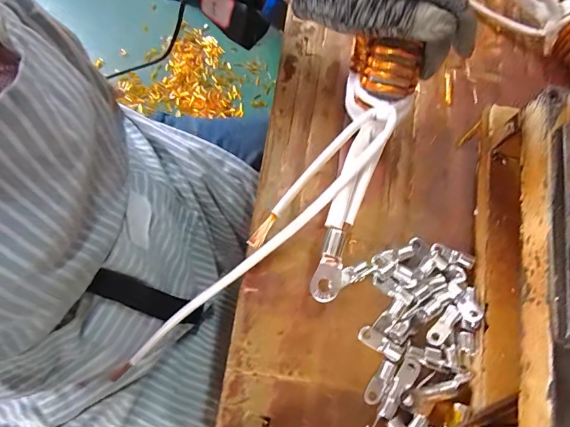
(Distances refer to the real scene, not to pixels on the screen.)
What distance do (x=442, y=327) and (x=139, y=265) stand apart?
0.845 feet

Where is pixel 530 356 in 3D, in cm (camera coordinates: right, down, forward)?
(14.5, 8.5, 22.8)

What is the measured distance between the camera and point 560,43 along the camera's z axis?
364 mm

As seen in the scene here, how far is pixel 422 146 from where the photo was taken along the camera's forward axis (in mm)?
345

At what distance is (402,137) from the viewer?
1.130 ft

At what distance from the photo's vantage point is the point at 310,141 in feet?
1.103

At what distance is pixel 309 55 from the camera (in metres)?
0.363

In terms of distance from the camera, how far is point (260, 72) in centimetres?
115.6

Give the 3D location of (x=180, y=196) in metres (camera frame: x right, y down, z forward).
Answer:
(-0.119, -0.019, 0.441)

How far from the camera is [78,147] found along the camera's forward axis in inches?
9.24

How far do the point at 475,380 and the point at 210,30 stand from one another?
4.019ft

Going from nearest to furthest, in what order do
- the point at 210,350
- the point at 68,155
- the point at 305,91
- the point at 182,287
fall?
the point at 68,155 < the point at 305,91 < the point at 182,287 < the point at 210,350

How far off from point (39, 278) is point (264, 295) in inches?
5.85

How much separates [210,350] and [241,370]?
20.1 centimetres

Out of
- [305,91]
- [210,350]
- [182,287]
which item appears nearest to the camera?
[305,91]

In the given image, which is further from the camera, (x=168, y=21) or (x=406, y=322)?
(x=168, y=21)

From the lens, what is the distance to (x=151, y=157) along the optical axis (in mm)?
426

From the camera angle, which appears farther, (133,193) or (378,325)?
(133,193)

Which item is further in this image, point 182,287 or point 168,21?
point 168,21

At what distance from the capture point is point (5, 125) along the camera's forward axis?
18.3 cm

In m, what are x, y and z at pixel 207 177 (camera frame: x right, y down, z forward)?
(-0.085, -0.040, 0.424)

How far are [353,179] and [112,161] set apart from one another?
187mm

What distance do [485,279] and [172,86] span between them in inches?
41.52
